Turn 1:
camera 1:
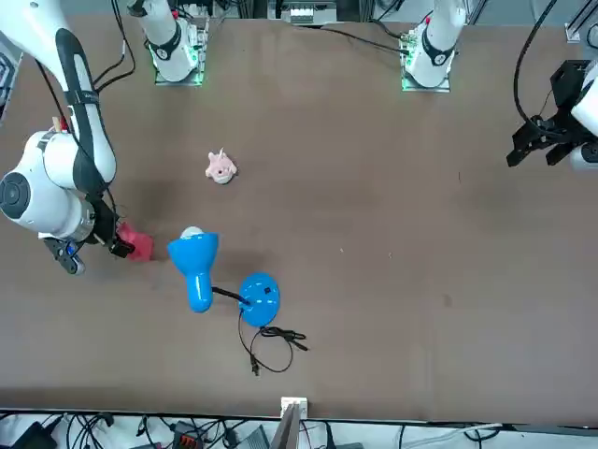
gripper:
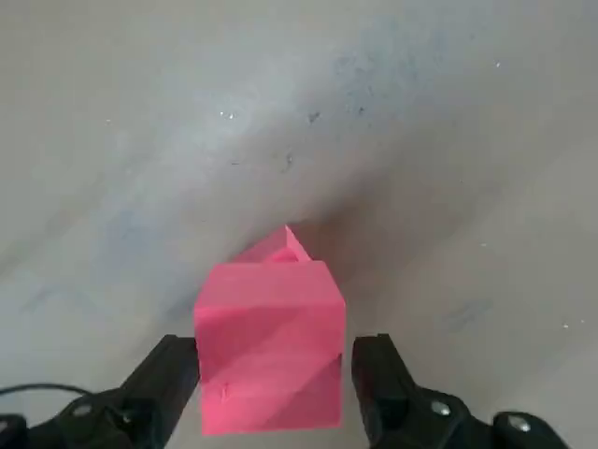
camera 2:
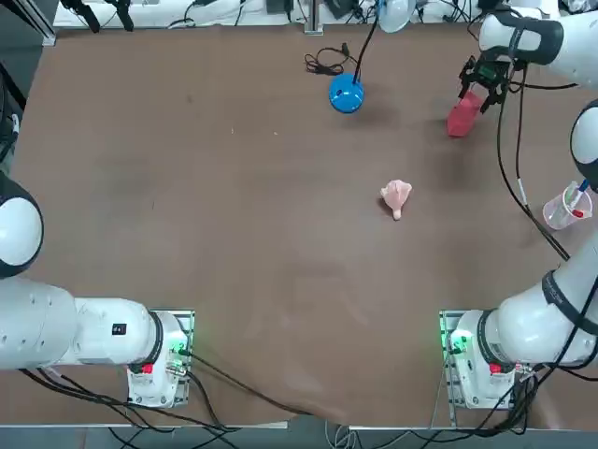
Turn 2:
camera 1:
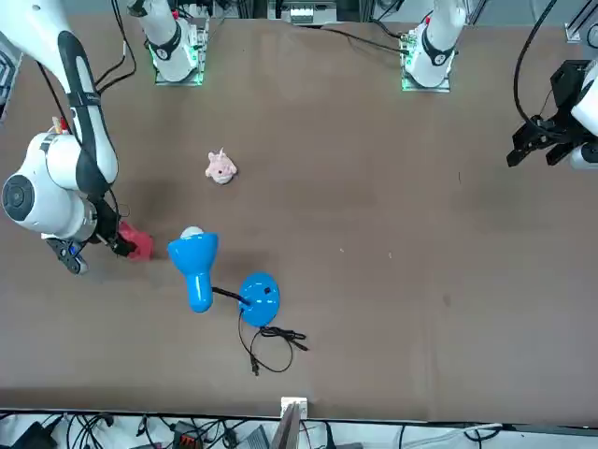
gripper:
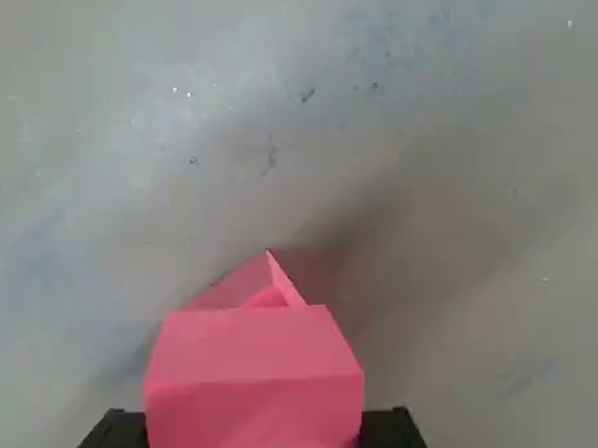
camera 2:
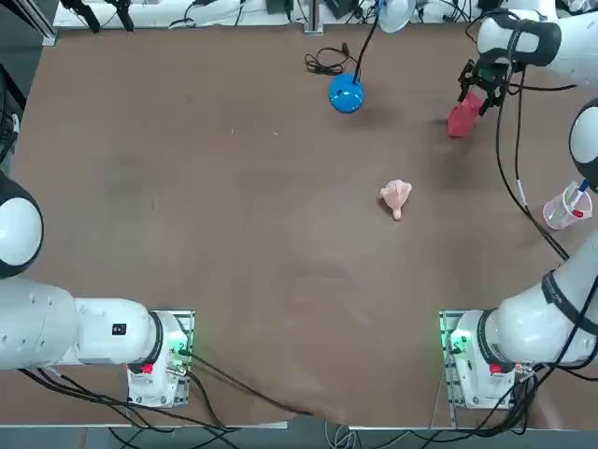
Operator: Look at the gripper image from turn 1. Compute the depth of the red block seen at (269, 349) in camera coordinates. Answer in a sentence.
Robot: The distance from the camera to the red block seen at (269, 349) is 14.2 cm.
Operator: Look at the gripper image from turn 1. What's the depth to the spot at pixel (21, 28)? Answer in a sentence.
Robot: From where the picture was taken, the spot at pixel (21, 28) is about 22.6 cm away.
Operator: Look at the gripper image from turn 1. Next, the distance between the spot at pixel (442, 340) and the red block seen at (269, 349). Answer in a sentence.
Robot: Measured point to point, the spot at pixel (442, 340) and the red block seen at (269, 349) are 19.3 cm apart.
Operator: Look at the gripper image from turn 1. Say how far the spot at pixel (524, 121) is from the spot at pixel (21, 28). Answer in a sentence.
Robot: The distance from the spot at pixel (524, 121) to the spot at pixel (21, 28) is 33.6 cm.
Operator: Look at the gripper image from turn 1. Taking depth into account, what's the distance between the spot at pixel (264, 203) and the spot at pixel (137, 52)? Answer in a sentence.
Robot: The Euclidean distance from the spot at pixel (264, 203) to the spot at pixel (137, 52) measures 12.7 cm.
